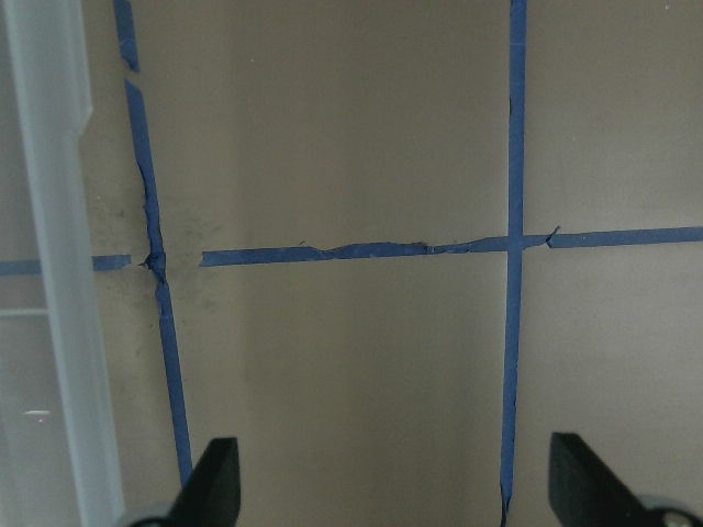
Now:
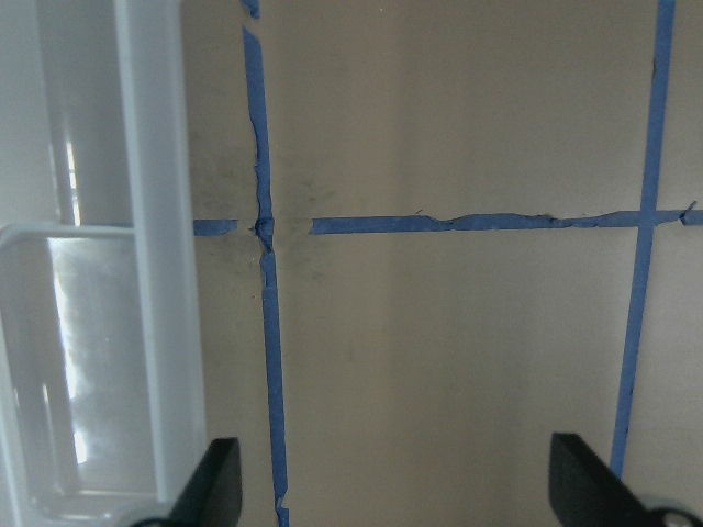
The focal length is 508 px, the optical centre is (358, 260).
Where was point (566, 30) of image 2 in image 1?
[425, 74]
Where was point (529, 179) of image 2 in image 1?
[403, 210]
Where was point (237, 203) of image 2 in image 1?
[130, 240]
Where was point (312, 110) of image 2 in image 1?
[195, 153]
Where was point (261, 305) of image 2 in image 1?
[160, 334]
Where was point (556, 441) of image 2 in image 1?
on the gripper
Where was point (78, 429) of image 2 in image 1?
out of view
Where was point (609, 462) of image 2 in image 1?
[499, 469]
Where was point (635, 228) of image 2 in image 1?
[504, 253]
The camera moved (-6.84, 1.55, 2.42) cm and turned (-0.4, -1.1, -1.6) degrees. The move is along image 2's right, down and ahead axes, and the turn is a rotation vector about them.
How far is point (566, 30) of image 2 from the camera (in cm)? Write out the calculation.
In image 1: (425, 74)
Lens distortion: small
Without the rotation = (425, 74) rotated by (0.4, 1.1, 1.6) degrees = (440, 72)
Parallax in x = 440 - 566 = -126 px
Pixels from centre = 440 - 358 = 82 px
Depth = (focal length * move right - pixels from centre * move ahead) / parallax = (508 * (-6.84) - 82 * 2.42) / (-126) = (-3474.72 - 198.44) / (-126) = -3673.16 / (-126) = 29.2 cm
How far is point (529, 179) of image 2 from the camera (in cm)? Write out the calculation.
In image 1: (403, 210)
Lens distortion: small
Without the rotation = (403, 210) rotated by (0.4, 1.1, 1.6) degrees = (414, 208)
Parallax in x = 414 - 529 = -115 px
Pixels from centre = 414 - 358 = 56 px
Depth = (focal length * move right - pixels from centre * move ahead) / parallax = (508 * (-6.84) - 56 * 2.42) / (-115) = (-3474.72 - 135.52) / (-115) = -3610.24 / (-115) = 31.4 cm
